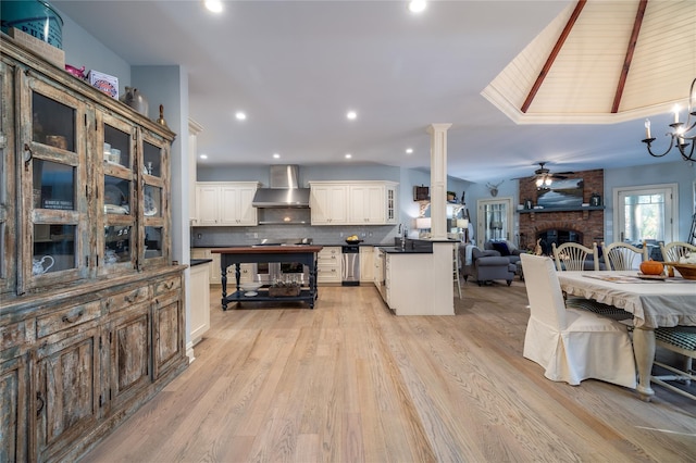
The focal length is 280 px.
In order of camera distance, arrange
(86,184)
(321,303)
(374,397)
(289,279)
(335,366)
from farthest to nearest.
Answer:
(289,279) > (321,303) > (335,366) > (374,397) > (86,184)

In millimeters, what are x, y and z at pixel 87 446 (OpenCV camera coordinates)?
(-1375, 1134, 1470)

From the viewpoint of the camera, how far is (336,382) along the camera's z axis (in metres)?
2.17

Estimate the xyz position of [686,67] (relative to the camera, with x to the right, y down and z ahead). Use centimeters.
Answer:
(421, -204, 346)

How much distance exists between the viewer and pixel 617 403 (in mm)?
1868

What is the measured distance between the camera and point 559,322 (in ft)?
7.06

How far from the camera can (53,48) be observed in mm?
1434

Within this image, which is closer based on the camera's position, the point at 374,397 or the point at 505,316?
the point at 374,397

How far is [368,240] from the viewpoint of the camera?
673cm

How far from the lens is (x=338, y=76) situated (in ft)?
9.15

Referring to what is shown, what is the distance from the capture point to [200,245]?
659 centimetres

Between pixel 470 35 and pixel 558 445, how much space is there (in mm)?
2840

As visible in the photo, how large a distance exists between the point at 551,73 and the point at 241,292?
556cm

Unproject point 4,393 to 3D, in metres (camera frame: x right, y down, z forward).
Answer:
(-1.36, 0.65, 1.11)

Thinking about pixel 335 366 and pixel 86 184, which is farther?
pixel 335 366

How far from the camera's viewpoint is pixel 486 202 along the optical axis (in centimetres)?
866

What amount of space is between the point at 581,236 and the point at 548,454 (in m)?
8.11

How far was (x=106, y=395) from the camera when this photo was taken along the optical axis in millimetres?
1580

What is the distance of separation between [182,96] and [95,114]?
1139 millimetres

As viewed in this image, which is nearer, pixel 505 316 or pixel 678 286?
pixel 678 286

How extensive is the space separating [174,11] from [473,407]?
11.1 feet

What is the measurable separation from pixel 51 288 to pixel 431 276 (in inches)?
146

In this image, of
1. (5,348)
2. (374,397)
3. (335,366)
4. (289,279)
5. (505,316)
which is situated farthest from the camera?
(289,279)
